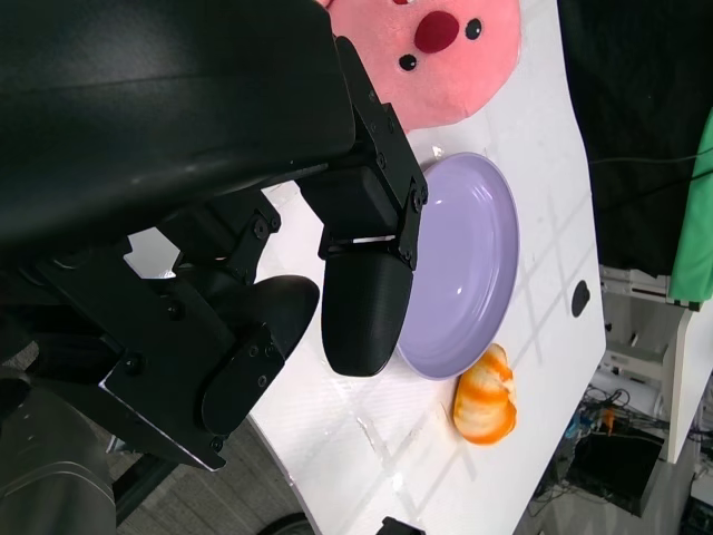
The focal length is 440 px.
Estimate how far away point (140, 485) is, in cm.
90.5
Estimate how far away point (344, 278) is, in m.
0.131
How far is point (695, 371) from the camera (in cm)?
121.5
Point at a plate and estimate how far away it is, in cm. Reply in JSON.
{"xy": [469, 236], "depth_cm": 43.3}
